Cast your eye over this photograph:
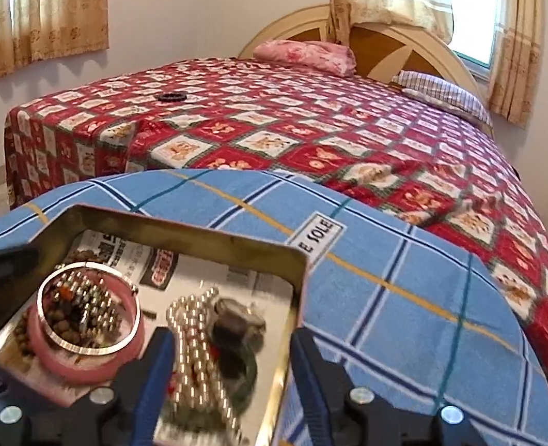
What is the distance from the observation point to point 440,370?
0.188 metres

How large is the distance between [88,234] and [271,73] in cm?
141.1

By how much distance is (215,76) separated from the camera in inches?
46.68

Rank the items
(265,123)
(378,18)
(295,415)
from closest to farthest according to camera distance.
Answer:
(295,415) < (265,123) < (378,18)

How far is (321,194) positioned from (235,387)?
0.248m

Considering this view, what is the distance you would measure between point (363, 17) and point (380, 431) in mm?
2300

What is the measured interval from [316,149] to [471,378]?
0.398 m

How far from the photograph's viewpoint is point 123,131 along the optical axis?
0.541 meters

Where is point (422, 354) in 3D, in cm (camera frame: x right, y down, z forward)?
(11.2, 9.1, 20.0)

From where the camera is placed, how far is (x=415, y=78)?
1628mm

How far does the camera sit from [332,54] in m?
1.722

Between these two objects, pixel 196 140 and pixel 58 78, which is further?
pixel 58 78

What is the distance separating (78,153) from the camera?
0.596 meters

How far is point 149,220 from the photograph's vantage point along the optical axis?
0.225 m

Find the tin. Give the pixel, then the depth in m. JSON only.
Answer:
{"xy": [186, 238], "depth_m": 0.229}

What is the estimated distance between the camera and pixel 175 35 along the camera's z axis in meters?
2.212

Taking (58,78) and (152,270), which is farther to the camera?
(58,78)

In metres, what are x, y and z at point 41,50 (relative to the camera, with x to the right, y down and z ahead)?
(-1.254, -1.041, 1.237)

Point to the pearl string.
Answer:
(194,347)
